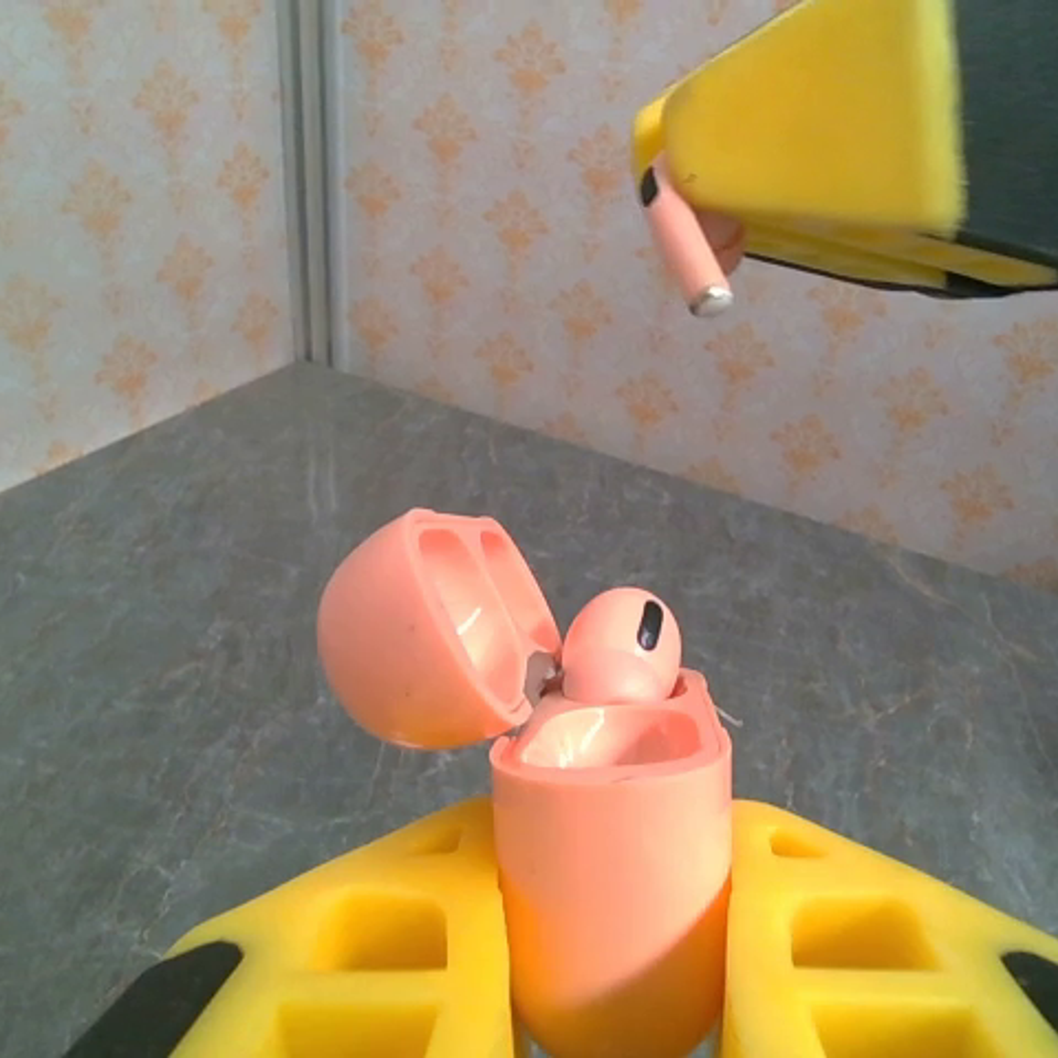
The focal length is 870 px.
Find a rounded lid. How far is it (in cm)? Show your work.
Position in the image: (437, 629)
Opposite edges: (382, 530), (485, 737)
Size in pixels = sqrt((485 - 382)^2 + (737 - 530)^2) = 231 px
Real size: about 1.9 cm
Distance = focal length * real size / size in pixels = 870 * 1.9 / 231 = 7.2 cm
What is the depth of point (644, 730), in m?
0.08
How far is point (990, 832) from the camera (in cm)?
44.0
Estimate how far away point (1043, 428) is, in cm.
64.9
